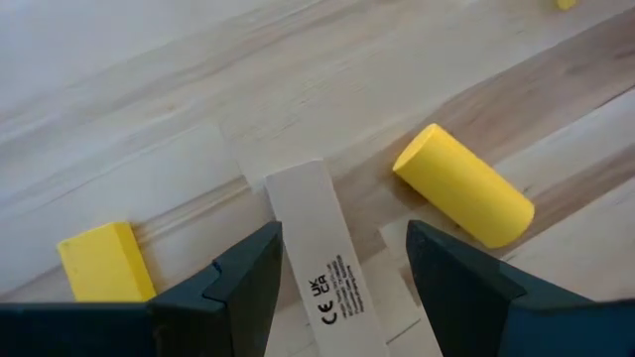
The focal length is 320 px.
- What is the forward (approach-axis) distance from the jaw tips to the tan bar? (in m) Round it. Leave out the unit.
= 0.04
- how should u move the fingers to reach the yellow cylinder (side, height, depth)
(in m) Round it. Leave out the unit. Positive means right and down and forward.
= (0.05, 0.00, 0.04)
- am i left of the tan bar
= No.
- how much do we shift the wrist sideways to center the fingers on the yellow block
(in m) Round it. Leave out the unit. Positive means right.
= -0.10
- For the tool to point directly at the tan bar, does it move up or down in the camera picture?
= down
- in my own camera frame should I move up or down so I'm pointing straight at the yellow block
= down
